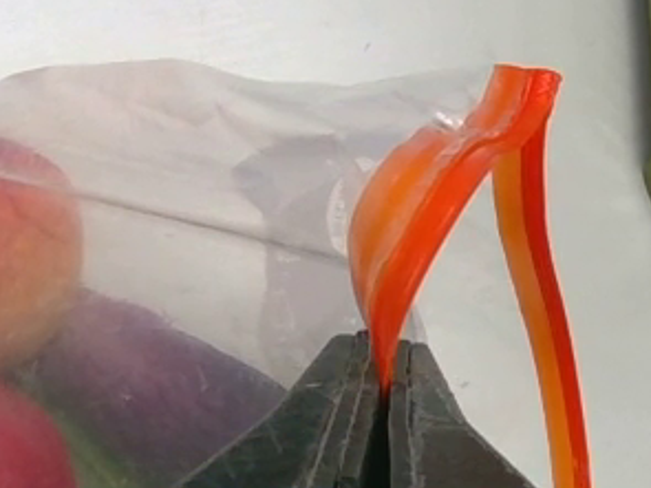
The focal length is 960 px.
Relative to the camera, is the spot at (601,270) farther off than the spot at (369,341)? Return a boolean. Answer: true
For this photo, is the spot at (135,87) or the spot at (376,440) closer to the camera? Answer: The nearer one is the spot at (376,440).
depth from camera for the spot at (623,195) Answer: Looks like 50.1 cm.
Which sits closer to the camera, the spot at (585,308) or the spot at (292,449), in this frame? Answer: The spot at (292,449) is closer to the camera.
